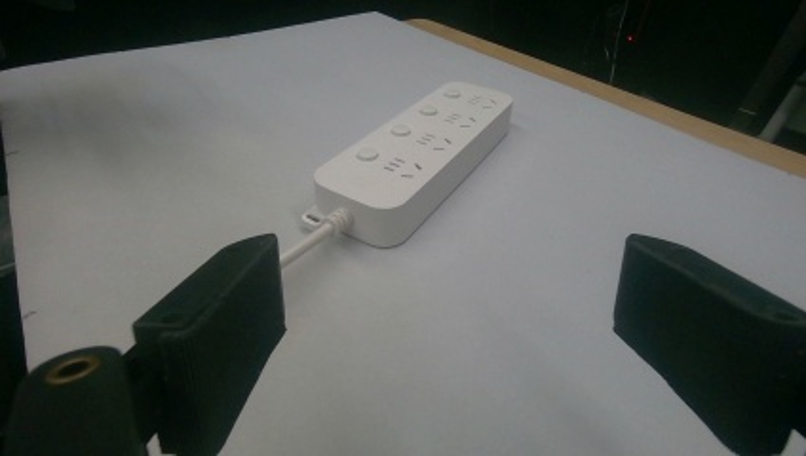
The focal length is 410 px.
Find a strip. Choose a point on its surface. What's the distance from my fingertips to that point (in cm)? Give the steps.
Where the fingertips would meet: at (435, 251), depth ≈ 11.2 cm
Strip: at (415, 160), depth ≈ 28.1 cm
Ahead = object depth - fingertip depth = 28.1 - 11.2 = 16.9 cm
Right of the fingertips ≈ 0.0 cm
Down from the fingertips ≈ -5.2 cm
Distance = sqrt(ahead^2 + right^2 + down^2) = sqrt(16.9^2 + 0.0^2 + (-5.2)^2) = 17.7 cm
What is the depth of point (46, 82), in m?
0.430
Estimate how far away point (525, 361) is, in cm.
20.3
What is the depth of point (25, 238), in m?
0.255
